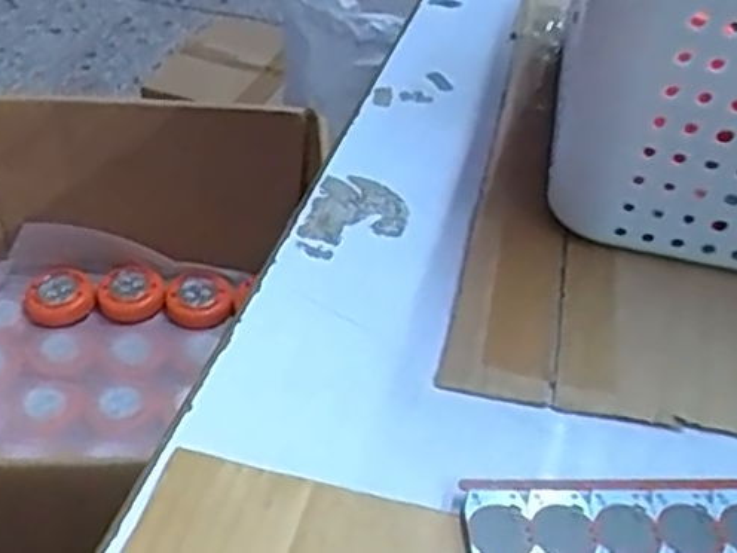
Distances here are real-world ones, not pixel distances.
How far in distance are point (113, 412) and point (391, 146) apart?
0.501 metres

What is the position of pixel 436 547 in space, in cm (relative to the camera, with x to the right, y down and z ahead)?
(1.9, 7.5, 25.0)

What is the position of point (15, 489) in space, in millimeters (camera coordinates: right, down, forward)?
(-199, 120, 497)

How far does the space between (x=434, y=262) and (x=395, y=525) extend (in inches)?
4.88

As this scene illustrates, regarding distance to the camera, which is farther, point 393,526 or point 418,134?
point 418,134

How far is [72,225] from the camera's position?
0.893m

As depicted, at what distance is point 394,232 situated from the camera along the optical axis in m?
0.360

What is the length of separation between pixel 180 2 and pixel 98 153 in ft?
5.429

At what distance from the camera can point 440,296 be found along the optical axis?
0.336m

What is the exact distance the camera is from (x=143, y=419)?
0.808 meters

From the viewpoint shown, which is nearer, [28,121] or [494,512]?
[494,512]

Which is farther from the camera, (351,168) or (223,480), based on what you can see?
(351,168)

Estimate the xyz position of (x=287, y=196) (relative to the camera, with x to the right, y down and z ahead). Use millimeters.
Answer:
(-78, -77, 864)

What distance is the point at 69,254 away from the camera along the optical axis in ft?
2.974

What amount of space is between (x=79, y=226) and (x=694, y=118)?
70.8cm

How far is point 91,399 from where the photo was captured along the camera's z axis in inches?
32.17

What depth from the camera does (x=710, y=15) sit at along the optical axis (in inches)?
11.66

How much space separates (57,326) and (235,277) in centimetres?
18.5

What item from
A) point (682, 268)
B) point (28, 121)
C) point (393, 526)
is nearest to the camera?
point (393, 526)

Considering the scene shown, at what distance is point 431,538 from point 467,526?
0.011 meters

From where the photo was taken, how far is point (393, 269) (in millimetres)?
347

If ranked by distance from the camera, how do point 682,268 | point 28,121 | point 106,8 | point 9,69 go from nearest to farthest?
1. point 682,268
2. point 28,121
3. point 9,69
4. point 106,8

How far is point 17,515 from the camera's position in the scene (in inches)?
19.81
